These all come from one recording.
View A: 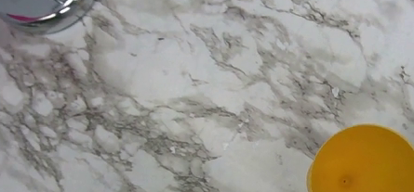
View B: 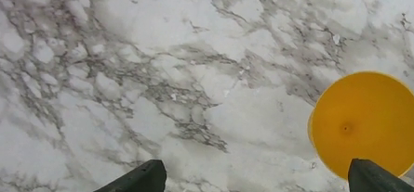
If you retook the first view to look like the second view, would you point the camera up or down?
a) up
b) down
b
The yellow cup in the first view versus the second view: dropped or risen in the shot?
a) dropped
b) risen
a
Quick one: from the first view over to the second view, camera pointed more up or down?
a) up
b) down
b
